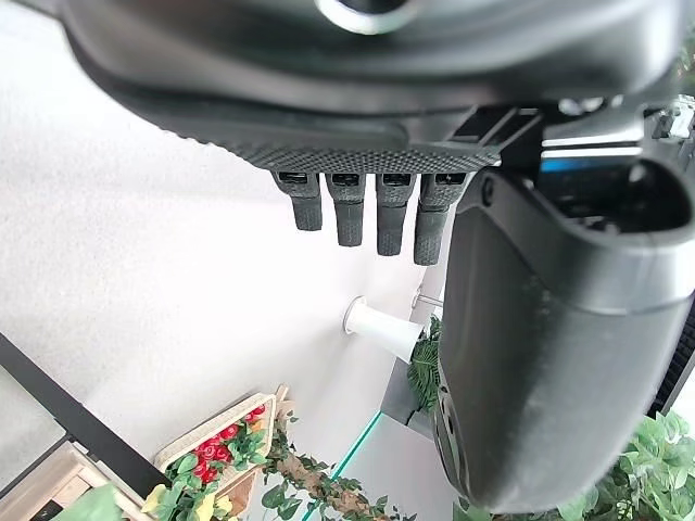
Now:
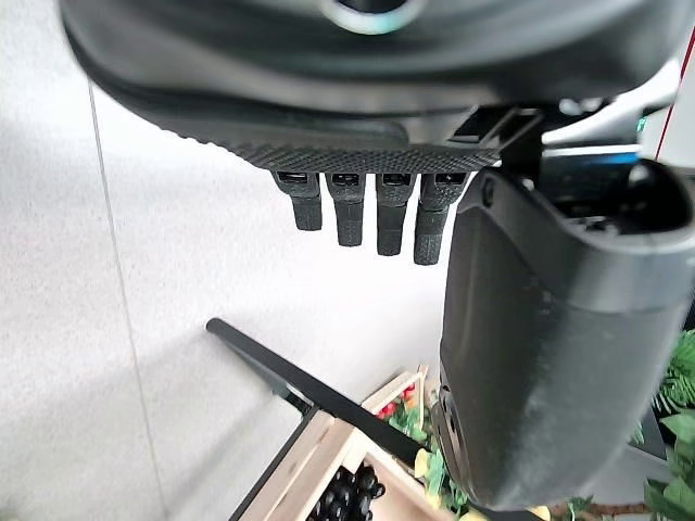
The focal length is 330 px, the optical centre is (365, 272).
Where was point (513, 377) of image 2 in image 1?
on the gripper
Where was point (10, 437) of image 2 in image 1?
out of view
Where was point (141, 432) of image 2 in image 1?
out of view
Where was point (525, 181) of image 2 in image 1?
on the gripper
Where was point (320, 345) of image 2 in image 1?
[144, 364]
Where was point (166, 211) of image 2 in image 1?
out of view
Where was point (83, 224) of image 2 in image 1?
out of view
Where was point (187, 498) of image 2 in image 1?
out of view
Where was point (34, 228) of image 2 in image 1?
out of view
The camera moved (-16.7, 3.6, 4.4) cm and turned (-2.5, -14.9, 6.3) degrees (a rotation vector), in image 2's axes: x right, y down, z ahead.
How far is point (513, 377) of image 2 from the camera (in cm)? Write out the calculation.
Match in image 1: it moves with the camera, so can't triangulate
Estimated depth ≈ 6.2 cm
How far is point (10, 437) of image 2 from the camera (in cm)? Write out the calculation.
Match in image 1: out of view, so can't triangulate
Estimated depth ≈ 41.9 cm
